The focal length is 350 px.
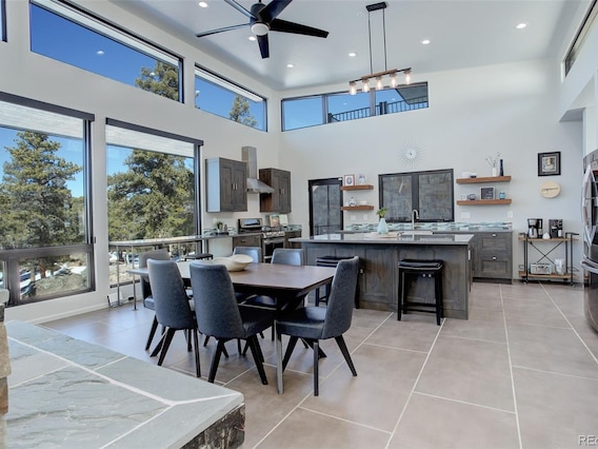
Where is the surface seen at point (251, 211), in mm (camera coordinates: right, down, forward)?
(-1080, -299, 7920)

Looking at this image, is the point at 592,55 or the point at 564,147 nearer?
the point at 592,55

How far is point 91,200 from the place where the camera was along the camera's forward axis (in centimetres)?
495

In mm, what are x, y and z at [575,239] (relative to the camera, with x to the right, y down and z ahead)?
(4771, 264, 5842)

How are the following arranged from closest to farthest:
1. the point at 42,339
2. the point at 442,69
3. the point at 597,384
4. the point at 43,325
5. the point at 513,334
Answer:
the point at 42,339, the point at 597,384, the point at 513,334, the point at 43,325, the point at 442,69

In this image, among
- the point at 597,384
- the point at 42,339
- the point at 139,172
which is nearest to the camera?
the point at 42,339

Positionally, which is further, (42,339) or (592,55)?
(592,55)

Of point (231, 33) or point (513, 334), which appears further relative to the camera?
point (231, 33)

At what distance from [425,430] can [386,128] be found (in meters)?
6.51

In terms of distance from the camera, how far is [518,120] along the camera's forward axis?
251 inches

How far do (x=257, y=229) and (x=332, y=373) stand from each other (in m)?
5.04

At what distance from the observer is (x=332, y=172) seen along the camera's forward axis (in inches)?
322

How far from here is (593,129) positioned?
196 inches

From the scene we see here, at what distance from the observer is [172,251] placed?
20.0 feet

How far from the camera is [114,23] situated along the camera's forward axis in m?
5.15

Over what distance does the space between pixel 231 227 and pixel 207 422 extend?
22.1 feet

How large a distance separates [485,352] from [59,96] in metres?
5.69

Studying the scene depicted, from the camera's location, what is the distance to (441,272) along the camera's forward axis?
4132mm

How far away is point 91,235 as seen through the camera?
16.2 feet

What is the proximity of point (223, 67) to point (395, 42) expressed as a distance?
133 inches

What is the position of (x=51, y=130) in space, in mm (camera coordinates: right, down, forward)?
(-3172, -1208, 4551)

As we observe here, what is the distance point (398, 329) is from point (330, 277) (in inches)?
55.1

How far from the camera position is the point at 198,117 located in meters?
6.57
